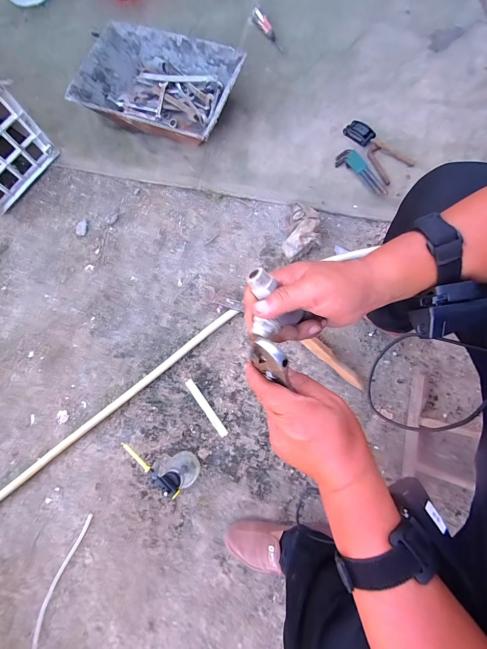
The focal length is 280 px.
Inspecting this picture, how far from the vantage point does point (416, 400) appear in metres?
0.718

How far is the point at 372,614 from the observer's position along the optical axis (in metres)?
0.230

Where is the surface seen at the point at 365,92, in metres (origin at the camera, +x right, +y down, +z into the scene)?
(0.369, -0.700, 0.856)

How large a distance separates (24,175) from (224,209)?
2.048 ft

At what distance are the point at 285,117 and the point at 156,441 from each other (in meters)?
1.001

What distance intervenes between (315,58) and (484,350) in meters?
1.015

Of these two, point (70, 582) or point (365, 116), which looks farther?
point (365, 116)

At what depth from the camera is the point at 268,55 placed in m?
0.879

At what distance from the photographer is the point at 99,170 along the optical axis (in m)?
0.892

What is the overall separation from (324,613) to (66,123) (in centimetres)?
131.5

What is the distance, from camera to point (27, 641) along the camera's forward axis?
2.173ft

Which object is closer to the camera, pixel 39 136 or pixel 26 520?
pixel 26 520

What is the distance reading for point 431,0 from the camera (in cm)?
85.7

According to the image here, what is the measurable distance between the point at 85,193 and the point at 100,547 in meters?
0.987

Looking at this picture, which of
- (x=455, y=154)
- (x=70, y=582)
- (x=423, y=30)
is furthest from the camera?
(x=423, y=30)

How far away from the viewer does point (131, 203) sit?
86.8 cm

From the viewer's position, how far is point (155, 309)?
0.809 metres

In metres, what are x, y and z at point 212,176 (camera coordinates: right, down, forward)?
(-0.091, -0.437, 0.840)

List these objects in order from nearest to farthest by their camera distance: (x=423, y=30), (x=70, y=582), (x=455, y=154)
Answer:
1. (x=70, y=582)
2. (x=455, y=154)
3. (x=423, y=30)

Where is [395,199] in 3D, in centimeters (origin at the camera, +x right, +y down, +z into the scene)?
(42.3, -34.7, 78.8)

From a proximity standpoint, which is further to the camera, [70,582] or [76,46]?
[76,46]

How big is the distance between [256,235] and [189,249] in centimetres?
19.8

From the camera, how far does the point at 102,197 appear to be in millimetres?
878
